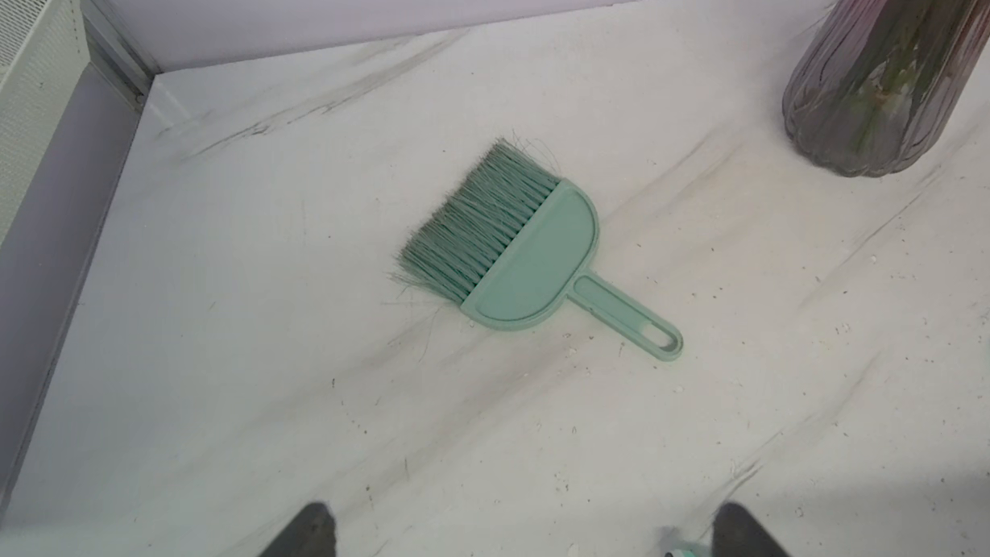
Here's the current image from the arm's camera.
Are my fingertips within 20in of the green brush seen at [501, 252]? Yes.
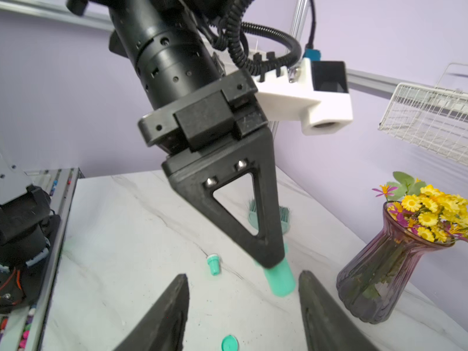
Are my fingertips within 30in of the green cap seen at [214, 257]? Yes.
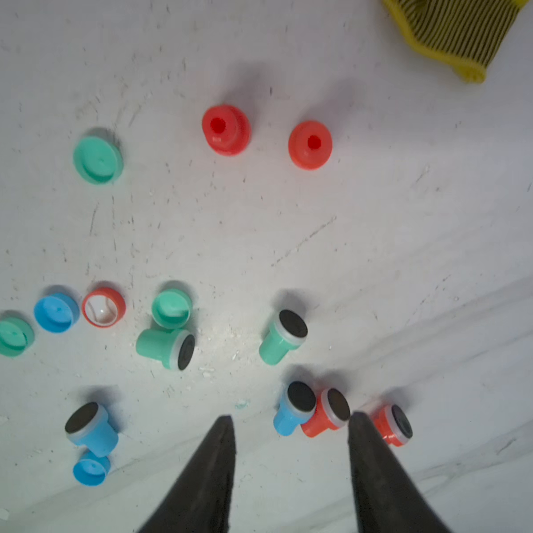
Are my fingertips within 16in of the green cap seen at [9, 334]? Yes.
